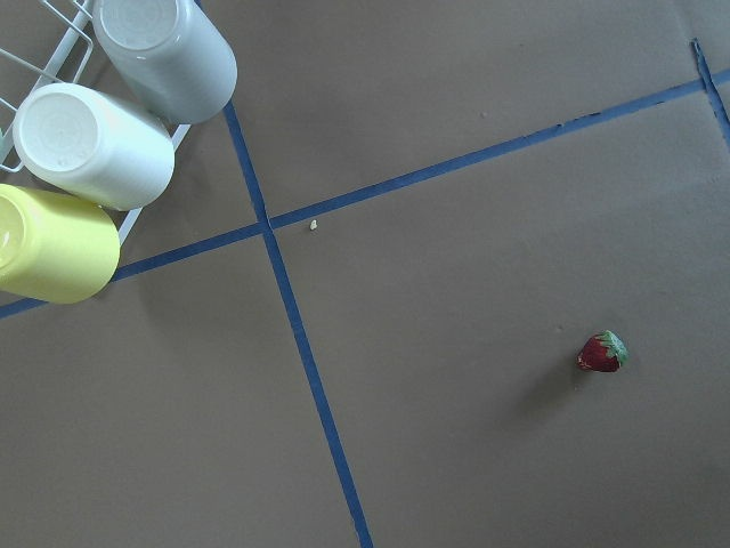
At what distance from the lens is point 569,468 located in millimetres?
428

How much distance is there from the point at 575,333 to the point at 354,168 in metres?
0.229

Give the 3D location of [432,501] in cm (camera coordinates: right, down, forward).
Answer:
(5.4, 18.1, 42.7)

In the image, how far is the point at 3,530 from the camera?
427 mm

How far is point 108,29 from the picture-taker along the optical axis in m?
0.298

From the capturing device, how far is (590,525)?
16.71 inches

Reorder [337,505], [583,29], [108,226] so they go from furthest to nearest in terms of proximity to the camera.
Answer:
[583,29] > [337,505] > [108,226]

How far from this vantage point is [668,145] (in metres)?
0.448

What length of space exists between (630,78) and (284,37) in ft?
0.979

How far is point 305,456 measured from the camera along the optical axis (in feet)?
1.412

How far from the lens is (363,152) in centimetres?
44.9

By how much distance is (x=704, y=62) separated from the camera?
453mm

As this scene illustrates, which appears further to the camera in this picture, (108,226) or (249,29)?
(249,29)

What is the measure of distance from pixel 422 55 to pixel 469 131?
0.255 feet

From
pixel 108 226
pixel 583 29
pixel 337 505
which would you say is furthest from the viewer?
pixel 583 29

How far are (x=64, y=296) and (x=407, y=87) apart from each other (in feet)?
1.014

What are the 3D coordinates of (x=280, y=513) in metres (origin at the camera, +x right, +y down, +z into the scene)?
(-0.069, 0.190, 0.427)

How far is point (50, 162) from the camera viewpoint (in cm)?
29.4

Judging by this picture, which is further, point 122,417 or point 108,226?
point 122,417

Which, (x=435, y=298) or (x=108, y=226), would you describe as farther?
(x=435, y=298)

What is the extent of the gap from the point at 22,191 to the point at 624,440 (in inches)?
18.07

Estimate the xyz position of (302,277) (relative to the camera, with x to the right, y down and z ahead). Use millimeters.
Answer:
(-52, 1, 441)

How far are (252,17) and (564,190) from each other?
305mm
